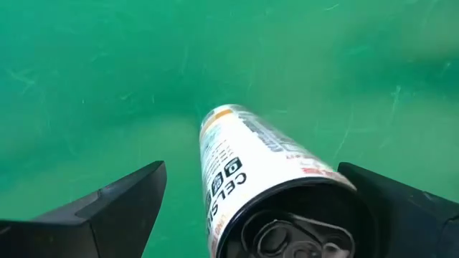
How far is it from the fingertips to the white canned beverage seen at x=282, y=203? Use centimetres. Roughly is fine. 4 centimetres.
